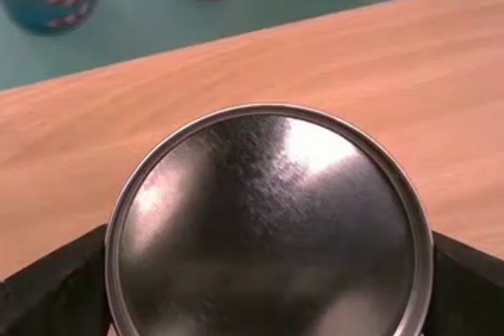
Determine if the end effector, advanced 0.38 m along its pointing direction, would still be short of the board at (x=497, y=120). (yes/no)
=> No.
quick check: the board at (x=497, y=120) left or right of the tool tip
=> right
